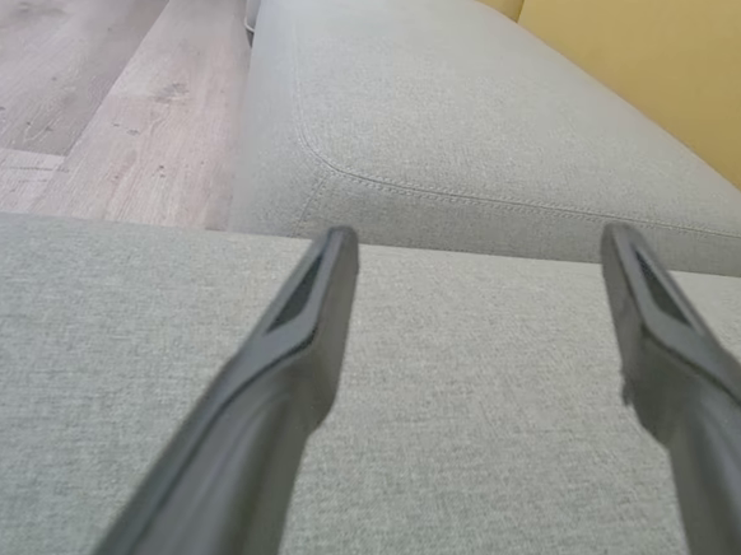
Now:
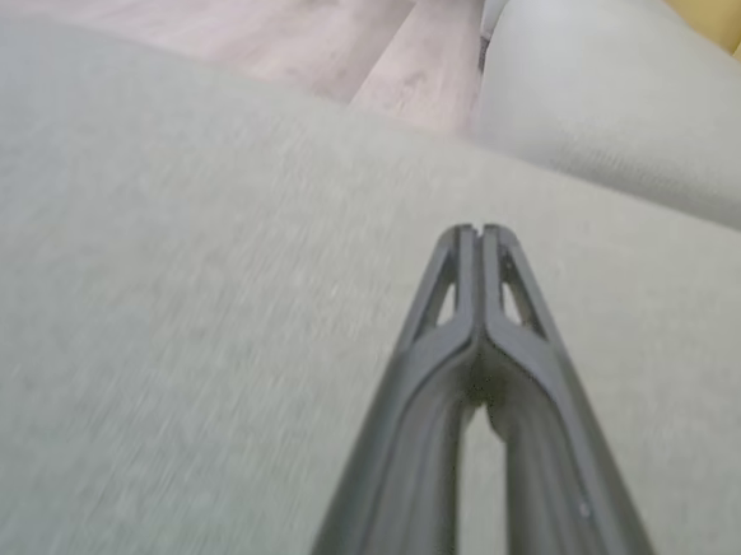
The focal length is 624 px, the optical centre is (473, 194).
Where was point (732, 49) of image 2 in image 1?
[516, 15]
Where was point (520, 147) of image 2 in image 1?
[265, 183]
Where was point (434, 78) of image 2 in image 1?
[196, 88]
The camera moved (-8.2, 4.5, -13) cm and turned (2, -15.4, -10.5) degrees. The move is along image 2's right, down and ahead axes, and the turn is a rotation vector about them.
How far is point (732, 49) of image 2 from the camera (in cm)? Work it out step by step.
Same point in image 1: (516, 15)
Lens distortion: small
Corrected for the turn = (516, 15) rotated by (-2, 15.4, 10.5) degrees = (723, 55)
Shift in x = 723 - 732 = -9 px, too small to triangulate
Depth by eye ≈ 167.1 cm
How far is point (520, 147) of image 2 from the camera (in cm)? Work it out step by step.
Same point in image 1: (265, 183)
Lens distortion: small
Corrected for the turn = (265, 183) rotated by (-2, 15.4, 10.5) degrees = (442, 184)
Shift in x = 442 - 520 = -78 px
Pixels from centre = 442 - 473 = -31 px
Depth = (focal length * move right - pixels from centre * move ahead) / shift = (624 * (-8.2) - (-31) * (-13)) / (-78) = (-5116.8 - 403) / (-78) = -5519.8 / (-78) = 70.8 cm
